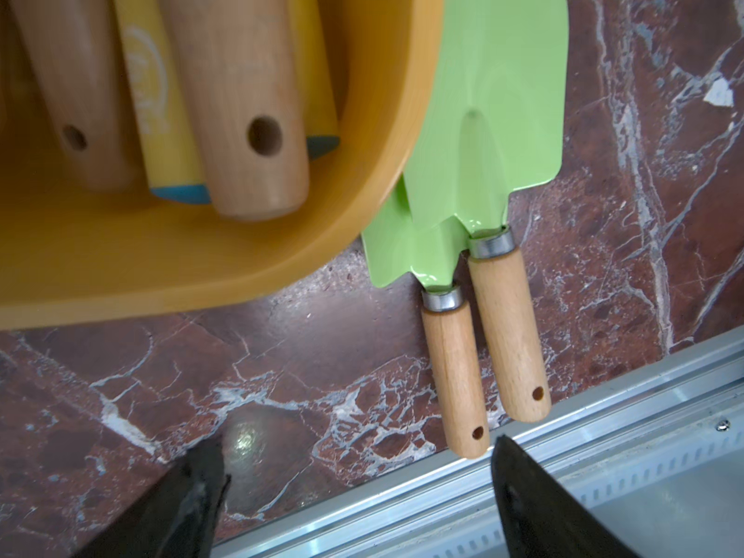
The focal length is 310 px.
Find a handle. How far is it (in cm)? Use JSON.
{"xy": [231, 41], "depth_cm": 5.5}
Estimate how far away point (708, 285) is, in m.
0.18
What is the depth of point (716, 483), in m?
0.27
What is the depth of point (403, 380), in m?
0.18
